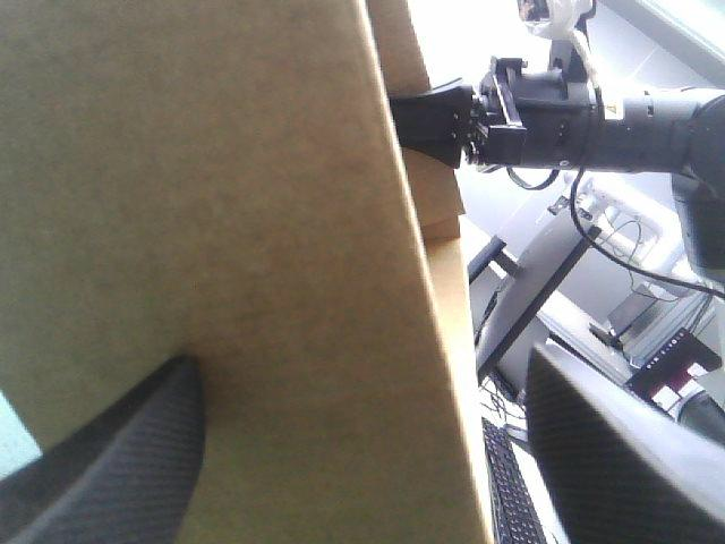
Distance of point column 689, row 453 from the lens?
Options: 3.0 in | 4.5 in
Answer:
3.0 in
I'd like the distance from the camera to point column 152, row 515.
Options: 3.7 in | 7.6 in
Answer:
3.7 in
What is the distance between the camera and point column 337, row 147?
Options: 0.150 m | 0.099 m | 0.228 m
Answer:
0.099 m
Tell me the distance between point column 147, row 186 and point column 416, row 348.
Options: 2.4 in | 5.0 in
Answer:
2.4 in
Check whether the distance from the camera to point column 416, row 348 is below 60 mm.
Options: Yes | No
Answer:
No
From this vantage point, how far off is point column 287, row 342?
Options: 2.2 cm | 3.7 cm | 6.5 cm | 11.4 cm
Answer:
11.4 cm
